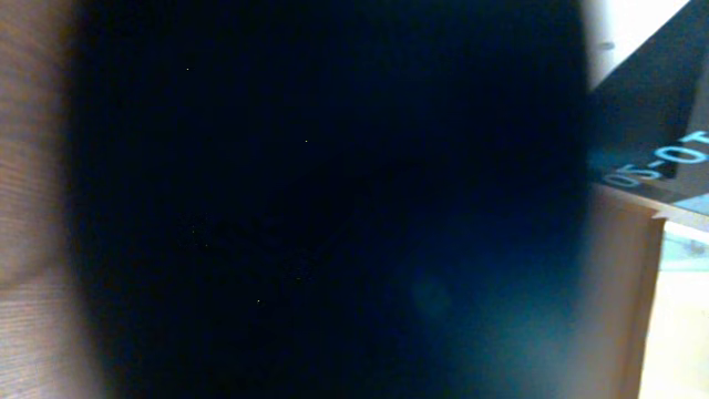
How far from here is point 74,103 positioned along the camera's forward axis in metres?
0.144

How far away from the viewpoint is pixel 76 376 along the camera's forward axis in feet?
0.628

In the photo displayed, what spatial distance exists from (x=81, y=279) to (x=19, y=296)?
2.7 cm

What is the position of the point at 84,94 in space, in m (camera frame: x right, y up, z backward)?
(-0.112, 0.044, -0.147)

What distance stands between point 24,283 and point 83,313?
0.041 m

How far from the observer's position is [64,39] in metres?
0.133

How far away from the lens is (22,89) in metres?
0.126

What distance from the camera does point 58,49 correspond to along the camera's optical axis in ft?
0.435

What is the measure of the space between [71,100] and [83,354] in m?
0.135

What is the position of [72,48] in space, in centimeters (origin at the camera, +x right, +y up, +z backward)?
(-10.9, 5.9, -13.7)

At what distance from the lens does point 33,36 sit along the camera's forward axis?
12.4cm

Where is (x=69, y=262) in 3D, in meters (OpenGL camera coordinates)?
(-0.133, -0.029, -0.165)

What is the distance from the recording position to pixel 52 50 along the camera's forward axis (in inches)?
5.15

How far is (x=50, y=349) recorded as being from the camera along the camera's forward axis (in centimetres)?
17.0

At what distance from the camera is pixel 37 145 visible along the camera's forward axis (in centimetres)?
13.6
